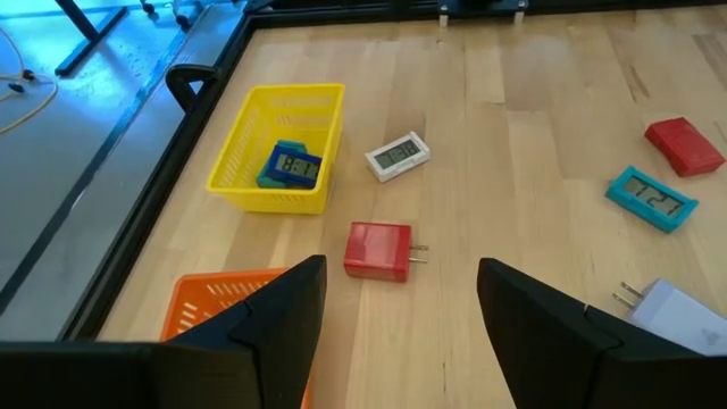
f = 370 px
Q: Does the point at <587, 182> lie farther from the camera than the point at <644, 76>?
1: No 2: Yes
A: 1: No
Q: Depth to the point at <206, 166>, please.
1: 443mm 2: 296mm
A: 1: 443mm
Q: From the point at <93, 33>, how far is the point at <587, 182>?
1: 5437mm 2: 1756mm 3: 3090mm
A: 3: 3090mm
